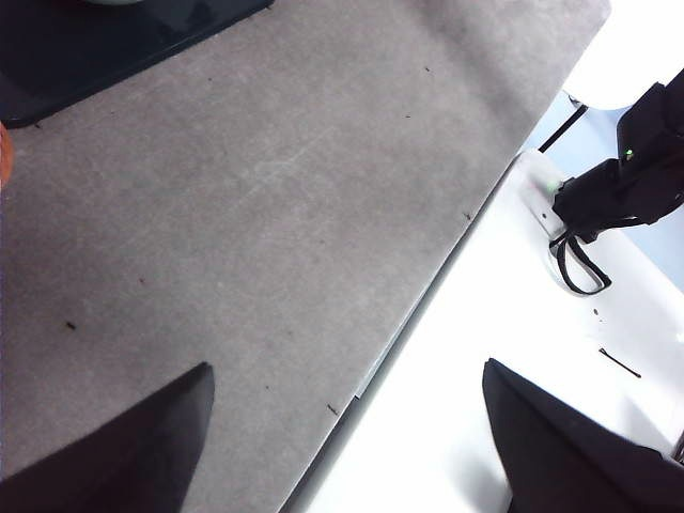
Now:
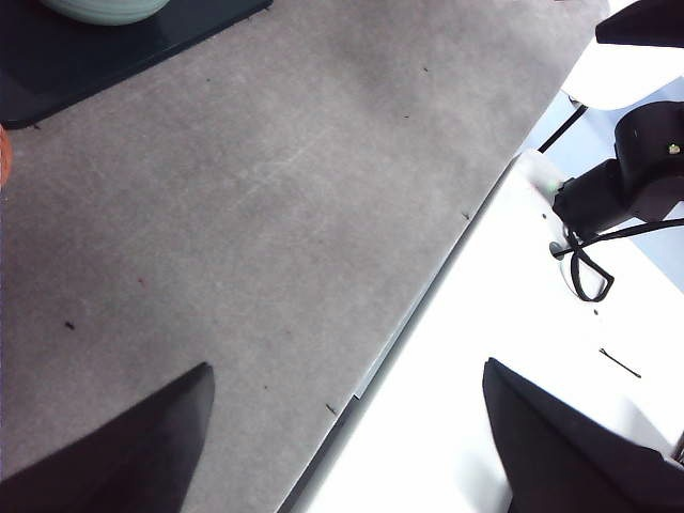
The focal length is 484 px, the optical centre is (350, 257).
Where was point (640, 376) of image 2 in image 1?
[640, 376]
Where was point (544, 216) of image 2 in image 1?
[544, 216]
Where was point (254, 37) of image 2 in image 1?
[256, 37]
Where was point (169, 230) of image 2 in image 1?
[170, 230]
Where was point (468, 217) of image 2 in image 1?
[469, 217]
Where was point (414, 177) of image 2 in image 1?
[415, 177]
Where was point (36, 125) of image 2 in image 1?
[37, 124]
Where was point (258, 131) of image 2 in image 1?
[259, 131]
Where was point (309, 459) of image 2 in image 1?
[310, 459]
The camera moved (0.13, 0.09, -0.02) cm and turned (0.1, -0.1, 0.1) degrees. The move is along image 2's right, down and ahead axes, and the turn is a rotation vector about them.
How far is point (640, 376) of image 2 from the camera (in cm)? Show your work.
Same point in image 1: (640, 376)
Lens distortion: small
Corrected for the turn = (640, 376) rotated by (-0.1, 0.1, -0.1) degrees = (641, 377)
Disparity in x = 641 - 640 = 1 px, too small to triangulate
Depth by eye ≈ 47.4 cm
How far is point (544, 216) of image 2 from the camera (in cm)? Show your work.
Same point in image 1: (544, 216)
Lens distortion: small
Corrected for the turn = (544, 216) rotated by (-0.1, 0.1, -0.1) degrees = (545, 216)
Disparity in x = 545 - 544 = 1 px, too small to triangulate
Depth by eye ≈ 49.2 cm
